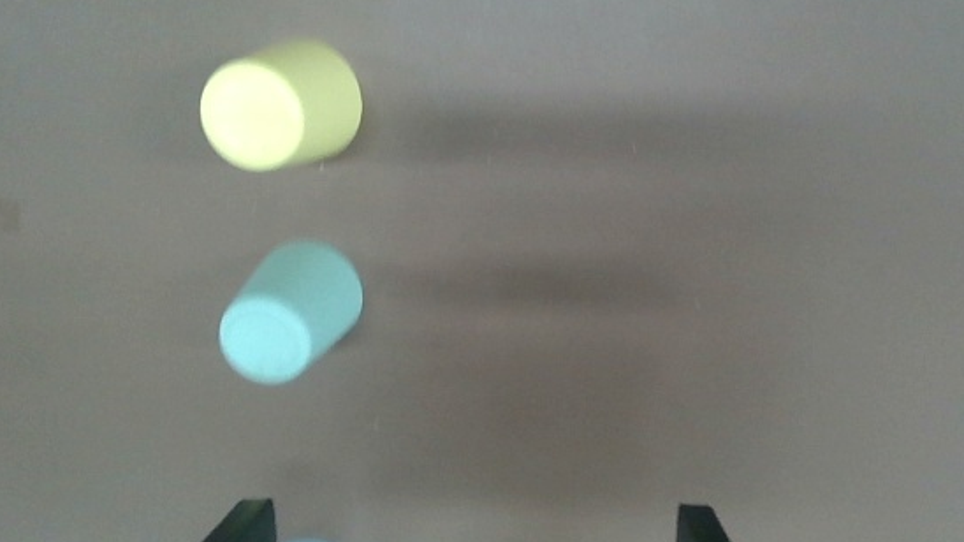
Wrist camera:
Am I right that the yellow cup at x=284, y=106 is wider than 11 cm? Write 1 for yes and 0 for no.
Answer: 0
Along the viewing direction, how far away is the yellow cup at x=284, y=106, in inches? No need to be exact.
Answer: 14
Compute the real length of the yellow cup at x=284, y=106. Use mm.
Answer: 98
